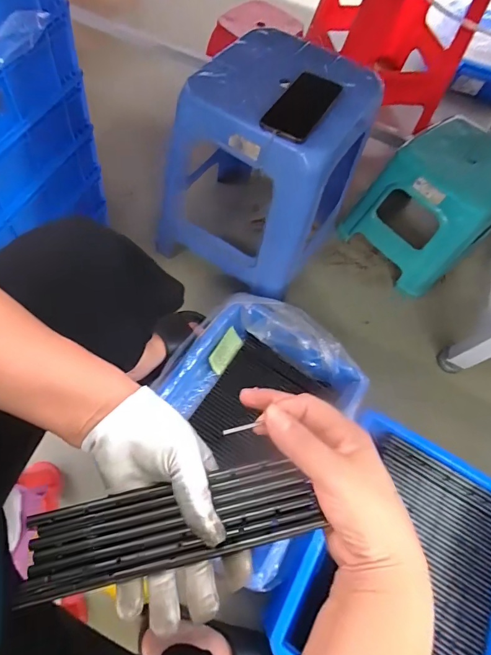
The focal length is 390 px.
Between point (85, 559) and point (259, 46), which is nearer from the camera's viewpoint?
point (85, 559)

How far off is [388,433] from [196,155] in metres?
0.705

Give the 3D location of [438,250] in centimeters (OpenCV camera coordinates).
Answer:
(41.8, -17.7, 89.8)

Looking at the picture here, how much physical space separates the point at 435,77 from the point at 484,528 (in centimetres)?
112.1

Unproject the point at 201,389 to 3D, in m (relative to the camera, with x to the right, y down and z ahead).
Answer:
(-0.099, 0.126, 0.820)

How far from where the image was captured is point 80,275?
486mm

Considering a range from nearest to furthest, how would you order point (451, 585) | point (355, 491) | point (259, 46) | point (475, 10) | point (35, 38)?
point (355, 491)
point (35, 38)
point (259, 46)
point (451, 585)
point (475, 10)

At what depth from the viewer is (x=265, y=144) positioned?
0.582 m

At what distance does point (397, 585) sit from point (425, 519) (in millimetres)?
585

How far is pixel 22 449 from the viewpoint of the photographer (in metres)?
0.436

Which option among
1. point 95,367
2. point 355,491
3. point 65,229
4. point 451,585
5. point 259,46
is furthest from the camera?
point 451,585

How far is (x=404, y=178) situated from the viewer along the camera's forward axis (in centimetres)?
84.2

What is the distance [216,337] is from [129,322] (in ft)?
0.697

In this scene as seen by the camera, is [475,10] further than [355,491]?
Yes

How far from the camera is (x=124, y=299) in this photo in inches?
22.59

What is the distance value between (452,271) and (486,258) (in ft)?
0.243

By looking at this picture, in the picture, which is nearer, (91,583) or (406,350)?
(91,583)

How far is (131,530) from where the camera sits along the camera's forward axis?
0.287 meters

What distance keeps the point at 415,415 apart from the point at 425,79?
0.929 meters

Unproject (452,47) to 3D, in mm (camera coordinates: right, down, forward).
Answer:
(551, -760, 1051)

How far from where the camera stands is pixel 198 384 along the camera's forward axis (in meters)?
0.806

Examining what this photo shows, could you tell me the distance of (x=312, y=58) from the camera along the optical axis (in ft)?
2.140

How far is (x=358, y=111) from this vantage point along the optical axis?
2.034 ft
